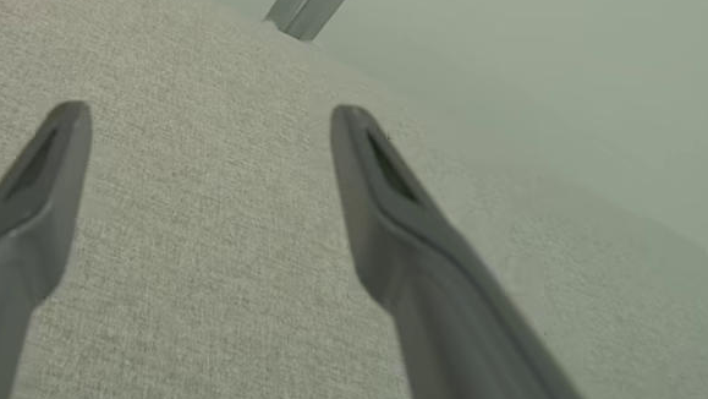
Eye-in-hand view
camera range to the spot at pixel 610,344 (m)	0.41
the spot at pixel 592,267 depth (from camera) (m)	0.48
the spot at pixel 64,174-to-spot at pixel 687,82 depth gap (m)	0.87
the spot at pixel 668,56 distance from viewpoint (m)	0.91
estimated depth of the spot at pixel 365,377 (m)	0.27
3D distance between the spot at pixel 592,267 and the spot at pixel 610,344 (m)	0.08
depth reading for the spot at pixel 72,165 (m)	0.08
